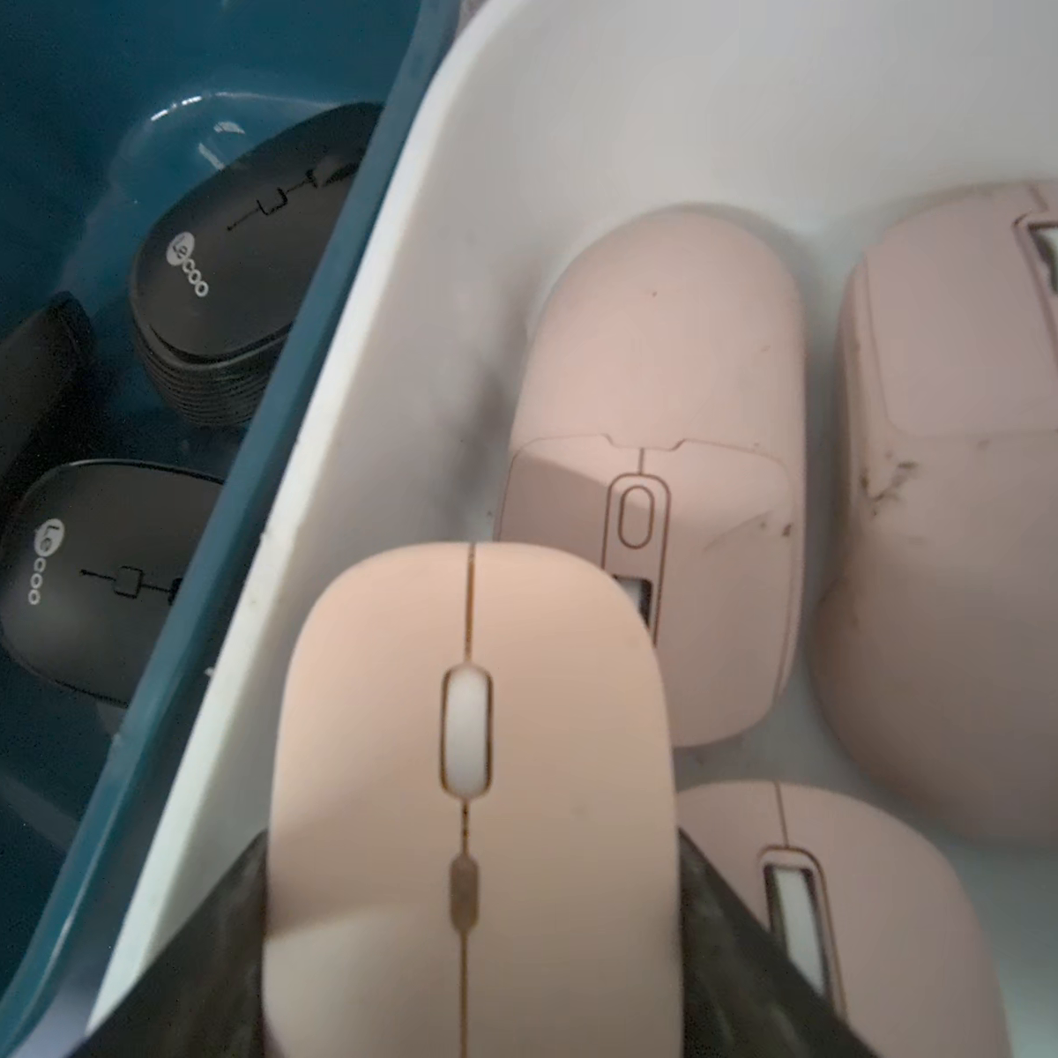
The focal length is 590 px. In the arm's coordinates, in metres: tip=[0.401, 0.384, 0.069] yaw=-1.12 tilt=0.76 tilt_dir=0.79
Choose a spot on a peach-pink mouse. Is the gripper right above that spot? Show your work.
Peach-pink mouse: at (469, 735)
Going straight down, the gripper lands at: (474, 864)
Gap right in the picture: about 0.006 m
Gap up in the picture: about 0.020 m
Picture right, in the arm's axes = (cos(yaw), sin(yaw)) = (cos(-1.12), sin(-1.12)) = (0.436, -0.900)
Picture up, in the arm's axes = (-sin(yaw), cos(yaw)) = (0.900, 0.436)
Move = gap right * picture right + gap up * picture up = 0.006 * (0.436, -0.900) + 0.020 * (0.900, 0.436) = (0.021, 0.003) m
Target = tip + move = (0.401, 0.384) + (0.021, 0.003) = (0.422, 0.387) m
Length of the move = sqrt(0.021^2 + 0.003^2) = 0.021 m
Lined up (within 0.02 m)? 0.021 >= 0.02, so no
